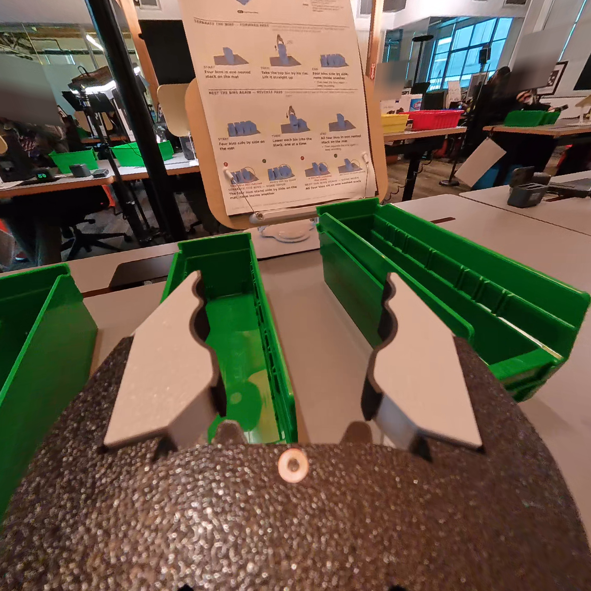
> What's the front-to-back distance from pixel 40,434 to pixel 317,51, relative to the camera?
0.226m.
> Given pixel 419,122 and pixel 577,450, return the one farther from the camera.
Pixel 419,122.
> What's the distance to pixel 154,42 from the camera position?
1.172m.
